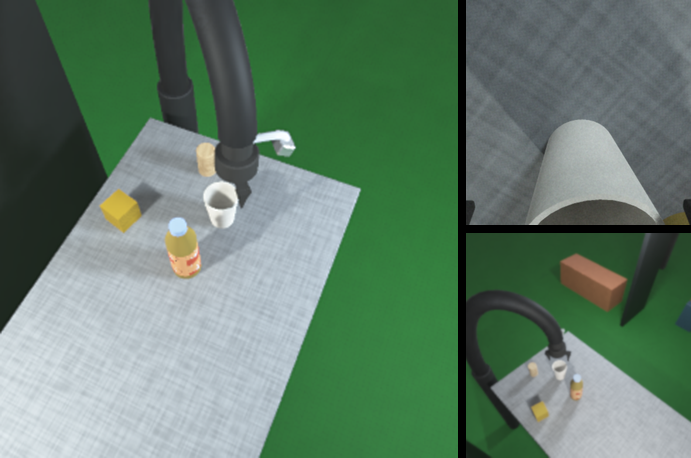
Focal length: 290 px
Query: Find the distance between the cup at (588,176) and the camera.
Result: 5.2 inches
Query: Find the distance between the spot at (619,20) and the camera.
Result: 6.8 inches
Query: Find the distance between the spot at (658,53) and the camera.
Result: 7.2 inches
Query: Find the distance between the spot at (673,181) and the camera.
Result: 9.0 inches
